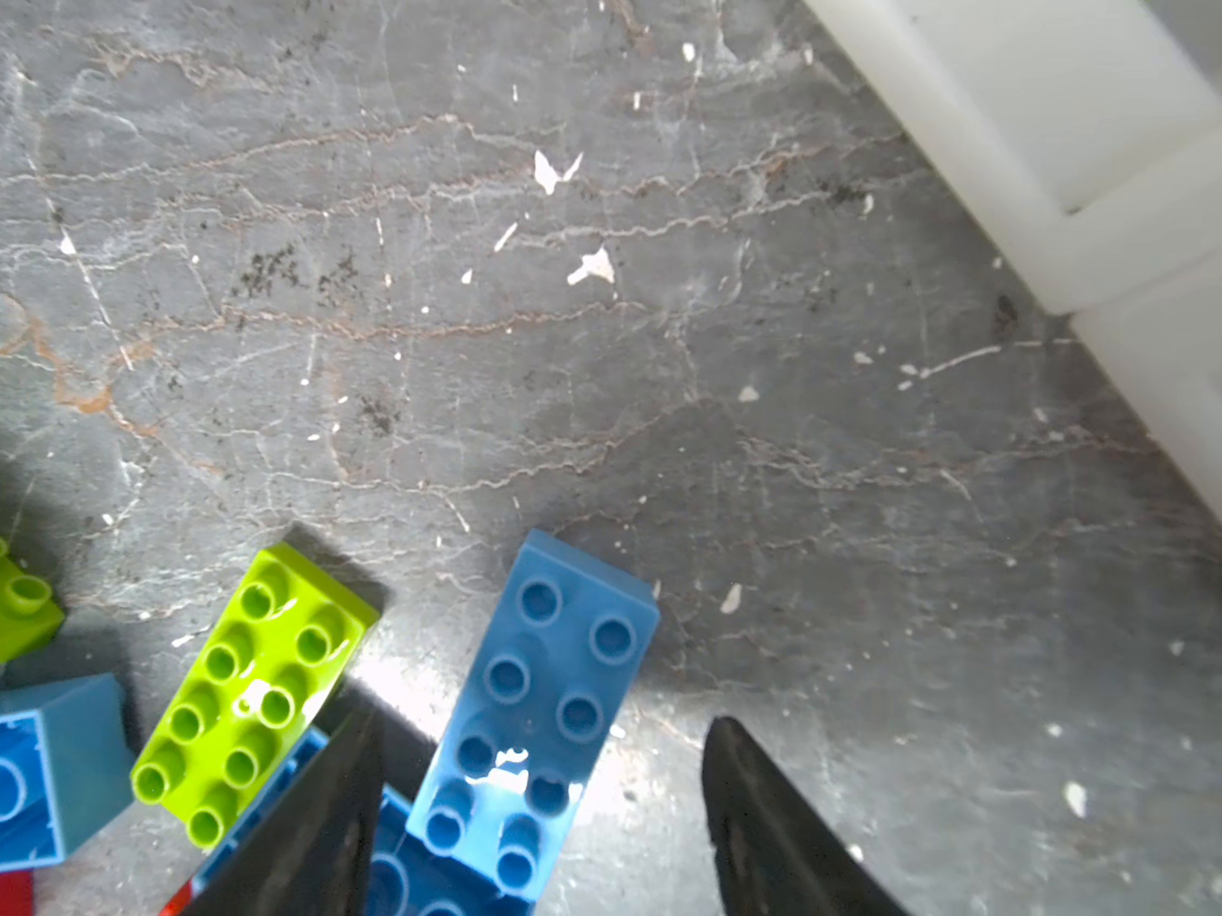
Is the narrow lime green lego at (289, 630) positioned on the right or on the left of the blue brick at (575, 617), as seen in the image?
A. right
B. left
B
Compared with 0.07 m, is the narrow lime green lego at (289, 630) wider?
A. Yes
B. No
B
